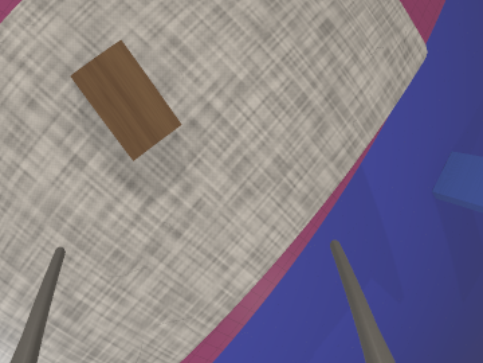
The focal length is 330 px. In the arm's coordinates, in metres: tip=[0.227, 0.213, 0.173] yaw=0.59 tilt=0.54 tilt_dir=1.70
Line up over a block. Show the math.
Block: at (126, 100)
Where the gripper would land: (160, 197)
Offset right in the picture ≈ -0.020 m
Offset up in the picture ≈ 0.062 m
Picture right, in the arm's axes = (cos(yaw), sin(yaw)) = (cos(0.59), sin(0.59)) = (0.831, 0.556)
Picture up, in the arm's axes = (-sin(yaw), cos(yaw)) = (-0.556, 0.831)
Move = offset right * picture right + offset up * picture up = -0.020 * (0.831, 0.556) + 0.062 * (-0.556, 0.831) = (-0.051, 0.040) m
New position = tip + move = (0.227, 0.213) + (-0.051, 0.040) = (0.176, 0.253) m
Length of the move = sqrt((-0.051)^2 + 0.040^2) = 0.065 m
Lined up before moving (within 0.02 m)? 0.065 >= 0.02, so no
